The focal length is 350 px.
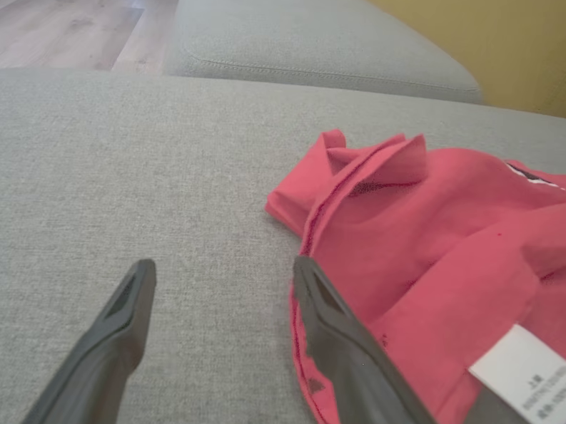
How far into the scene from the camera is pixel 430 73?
63.6 centimetres

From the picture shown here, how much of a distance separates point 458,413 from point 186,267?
0.408 feet

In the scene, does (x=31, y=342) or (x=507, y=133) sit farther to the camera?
(x=507, y=133)

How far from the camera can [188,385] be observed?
12.9 centimetres

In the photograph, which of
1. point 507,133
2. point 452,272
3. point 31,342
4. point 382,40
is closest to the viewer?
point 31,342

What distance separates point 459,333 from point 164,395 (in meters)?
0.116

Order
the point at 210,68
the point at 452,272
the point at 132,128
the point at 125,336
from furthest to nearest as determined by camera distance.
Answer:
the point at 210,68 → the point at 132,128 → the point at 452,272 → the point at 125,336

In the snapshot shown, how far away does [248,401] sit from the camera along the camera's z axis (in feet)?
0.428

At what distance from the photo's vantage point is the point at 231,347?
0.143m

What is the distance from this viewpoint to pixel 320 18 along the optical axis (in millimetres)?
691

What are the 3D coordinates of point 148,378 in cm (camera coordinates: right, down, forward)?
(-5.2, 6.6, 12.6)

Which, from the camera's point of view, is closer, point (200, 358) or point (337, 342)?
point (337, 342)

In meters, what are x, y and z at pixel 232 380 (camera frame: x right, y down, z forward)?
(-0.020, 0.068, 0.134)

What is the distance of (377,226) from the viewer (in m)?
0.163

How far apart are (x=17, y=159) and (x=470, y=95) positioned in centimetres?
68.8

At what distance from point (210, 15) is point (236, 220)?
59.0 cm

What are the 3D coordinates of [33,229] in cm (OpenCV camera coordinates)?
(-13.0, 0.9, 16.3)

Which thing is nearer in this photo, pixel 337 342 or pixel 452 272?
pixel 337 342

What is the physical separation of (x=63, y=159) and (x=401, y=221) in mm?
204

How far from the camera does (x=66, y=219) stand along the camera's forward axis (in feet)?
0.567

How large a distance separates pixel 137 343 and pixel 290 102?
302 millimetres

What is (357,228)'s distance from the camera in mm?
161

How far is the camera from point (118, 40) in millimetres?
1529
